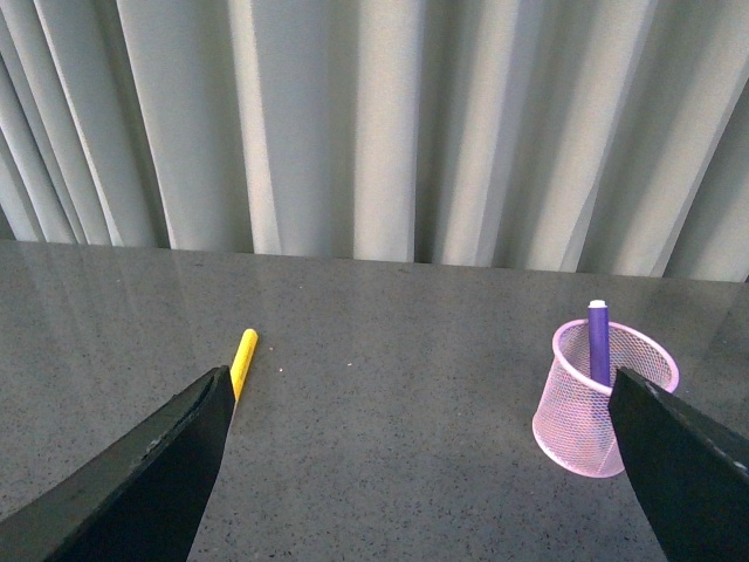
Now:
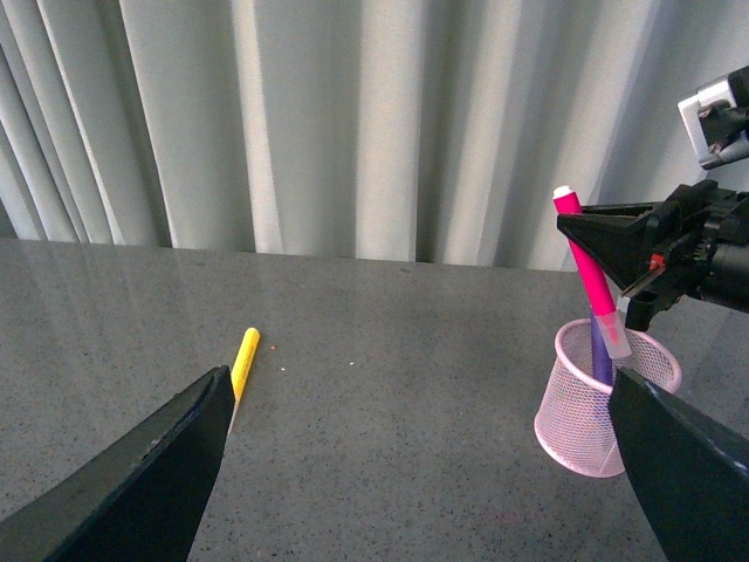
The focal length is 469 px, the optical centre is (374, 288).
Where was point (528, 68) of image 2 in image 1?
[525, 69]
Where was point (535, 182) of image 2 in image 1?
[533, 183]
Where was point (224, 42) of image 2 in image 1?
[221, 44]
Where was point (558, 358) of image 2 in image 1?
[556, 359]
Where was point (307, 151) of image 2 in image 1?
[305, 152]
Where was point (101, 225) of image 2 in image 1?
[99, 226]
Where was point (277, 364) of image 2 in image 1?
[276, 365]
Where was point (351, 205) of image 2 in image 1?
[349, 206]
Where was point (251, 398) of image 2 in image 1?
[249, 399]
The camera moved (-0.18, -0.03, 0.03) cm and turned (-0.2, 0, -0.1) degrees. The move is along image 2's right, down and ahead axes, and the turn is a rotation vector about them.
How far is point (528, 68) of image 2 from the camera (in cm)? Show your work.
In image 1: (525, 69)
Lens distortion: small
Without the rotation = (525, 69) rotated by (0.2, 0, 0.1) degrees = (526, 67)
Shift in x = 526 - 528 = -2 px, too small to triangulate
Depth by eye ~ 53.7 cm
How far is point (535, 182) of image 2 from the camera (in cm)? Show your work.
In image 1: (533, 183)
Lens distortion: small
Without the rotation = (533, 183) rotated by (0.2, 0, 0.1) degrees = (533, 182)
Shift in x = 533 - 535 = -2 px, too small to triangulate
Depth by eye ~ 63.6 cm
